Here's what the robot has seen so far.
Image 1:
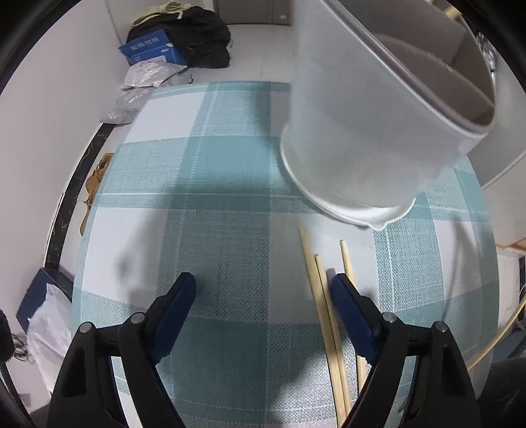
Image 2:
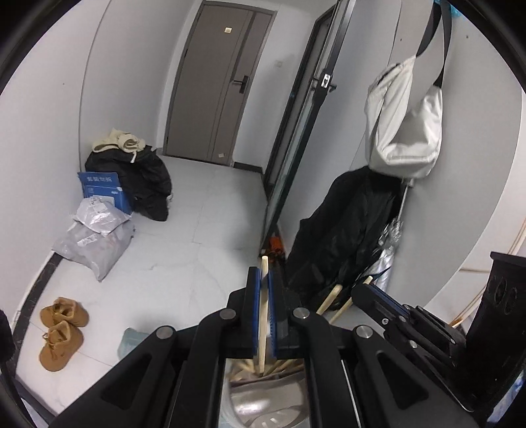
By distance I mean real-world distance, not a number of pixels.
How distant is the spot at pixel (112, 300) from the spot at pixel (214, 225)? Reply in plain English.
About 79.3 centimeters, straight-line.

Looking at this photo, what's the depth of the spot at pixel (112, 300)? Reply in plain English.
About 64.0 centimeters from the camera.

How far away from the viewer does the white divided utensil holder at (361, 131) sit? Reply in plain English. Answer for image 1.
Looks like 6.3 centimeters.

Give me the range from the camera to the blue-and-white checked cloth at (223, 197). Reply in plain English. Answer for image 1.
The camera is 13.5 centimeters from the blue-and-white checked cloth at (223, 197).

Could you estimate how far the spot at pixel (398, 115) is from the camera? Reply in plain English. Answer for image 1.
That's 4.7 centimeters.

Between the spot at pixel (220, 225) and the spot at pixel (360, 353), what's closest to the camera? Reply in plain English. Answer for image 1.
The closer one is the spot at pixel (360, 353).

